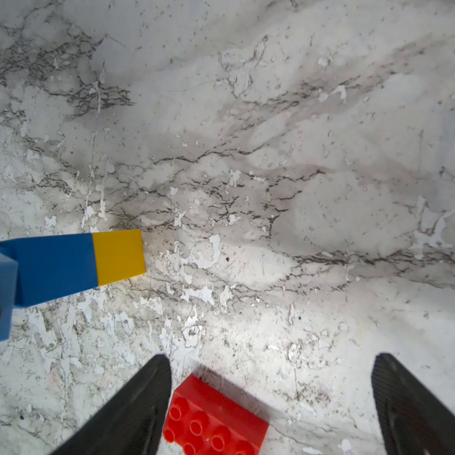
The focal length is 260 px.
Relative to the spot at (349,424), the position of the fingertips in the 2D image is higher.
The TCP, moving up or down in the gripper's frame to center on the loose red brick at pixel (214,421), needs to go 0.087 metres down.
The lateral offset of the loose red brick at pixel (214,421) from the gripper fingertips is 0.032 metres left.
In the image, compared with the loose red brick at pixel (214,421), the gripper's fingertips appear higher.
